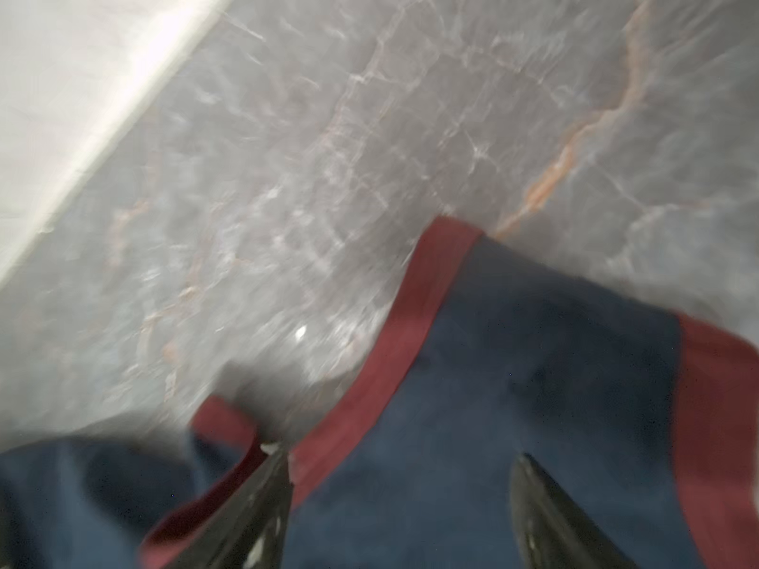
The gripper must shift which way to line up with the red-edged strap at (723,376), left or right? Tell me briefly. Should be right.
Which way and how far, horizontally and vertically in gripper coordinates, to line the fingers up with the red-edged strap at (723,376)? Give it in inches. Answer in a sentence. It's 3.6 inches right and 1.0 inches up in the gripper's frame.
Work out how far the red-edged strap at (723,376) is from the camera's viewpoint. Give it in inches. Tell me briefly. That's 3.5 inches.
